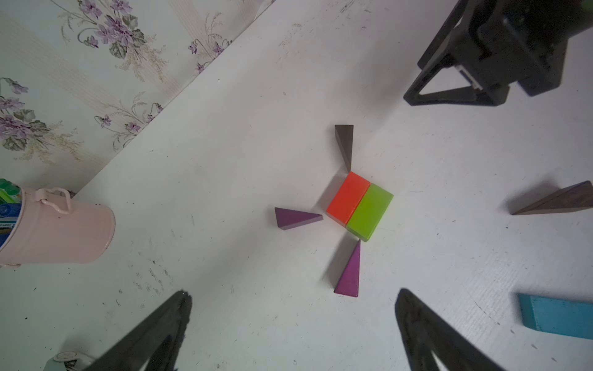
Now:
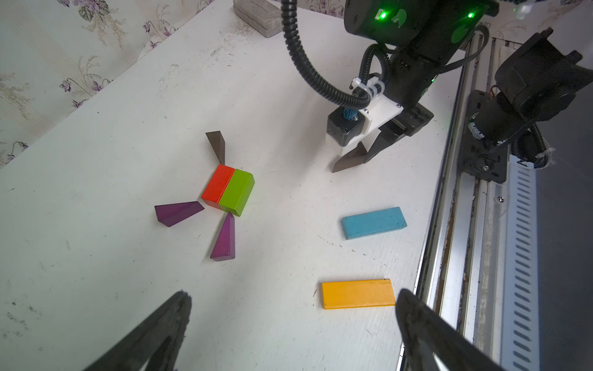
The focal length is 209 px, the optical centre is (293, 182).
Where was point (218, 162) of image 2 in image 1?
[342, 162]
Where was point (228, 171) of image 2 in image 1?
[361, 184]
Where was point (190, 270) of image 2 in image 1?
[303, 288]
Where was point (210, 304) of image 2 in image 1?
[323, 337]
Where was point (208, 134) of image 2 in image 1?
[337, 127]
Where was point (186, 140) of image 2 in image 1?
[306, 127]
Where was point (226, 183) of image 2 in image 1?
[358, 200]
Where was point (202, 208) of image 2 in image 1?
[321, 219]
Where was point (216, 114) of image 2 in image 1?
[344, 97]
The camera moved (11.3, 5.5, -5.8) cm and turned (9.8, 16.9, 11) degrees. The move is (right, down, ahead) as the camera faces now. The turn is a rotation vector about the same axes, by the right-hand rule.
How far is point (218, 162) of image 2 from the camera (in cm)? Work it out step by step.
In image 1: (342, 162)
Lens distortion: small
With the camera's turn undone = (342, 162) rotated by (-9.8, -16.9, -11) degrees = (278, 195)
Disparity in x = 278 − 218 = 60 px
Pixels from centre = 278 − 293 = -15 px
Depth = (focal length × move right − pixels from centre × move ahead) ÷ disparity = (209 × 11.3 − (-15) × (-5.8)) ÷ 60 = (2361.7 − 87) ÷ 60 = 2274.7 ÷ 60 = 37.9 cm
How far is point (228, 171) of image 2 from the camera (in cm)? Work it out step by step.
In image 1: (361, 184)
Lens distortion: small
With the camera's turn undone = (361, 184) rotated by (-9.8, -16.9, -11) degrees = (300, 212)
Disparity in x = 300 − 228 = 72 px
Pixels from centre = 300 − 293 = 7 px
Depth = (focal length × move right − pixels from centre × move ahead) ÷ disparity = (209 × 11.3 − 7 × (-5.8)) ÷ 72 = (2361.7 − (-40.6)) ÷ 72 = 2402.3 ÷ 72 = 33.4 cm
